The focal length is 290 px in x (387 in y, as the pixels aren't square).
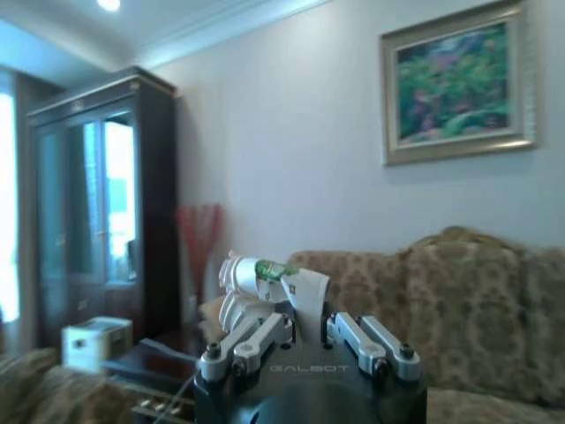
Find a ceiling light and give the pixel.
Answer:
(110, 4)

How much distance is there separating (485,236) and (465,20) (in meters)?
0.97

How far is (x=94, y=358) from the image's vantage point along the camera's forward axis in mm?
1892

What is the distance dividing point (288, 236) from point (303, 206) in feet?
0.68

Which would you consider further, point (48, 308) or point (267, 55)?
point (48, 308)

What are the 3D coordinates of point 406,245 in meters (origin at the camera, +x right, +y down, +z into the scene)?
(0.787, 0.136, 1.853)

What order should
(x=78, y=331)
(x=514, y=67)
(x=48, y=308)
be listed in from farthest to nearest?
(x=48, y=308)
(x=78, y=331)
(x=514, y=67)

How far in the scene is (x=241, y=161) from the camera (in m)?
2.37

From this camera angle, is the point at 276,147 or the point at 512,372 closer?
the point at 512,372

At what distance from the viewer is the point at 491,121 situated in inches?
66.00

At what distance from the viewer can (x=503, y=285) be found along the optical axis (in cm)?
140.4

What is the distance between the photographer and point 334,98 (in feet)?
6.76

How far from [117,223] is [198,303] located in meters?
0.86

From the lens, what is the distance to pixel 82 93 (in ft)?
8.07

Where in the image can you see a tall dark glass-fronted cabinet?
(106, 194)

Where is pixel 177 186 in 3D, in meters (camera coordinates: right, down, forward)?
(-0.971, -0.207, 2.610)

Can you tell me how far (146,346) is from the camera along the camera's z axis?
76.04 inches

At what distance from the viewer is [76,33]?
8.294 ft

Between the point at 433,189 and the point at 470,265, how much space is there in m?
0.46
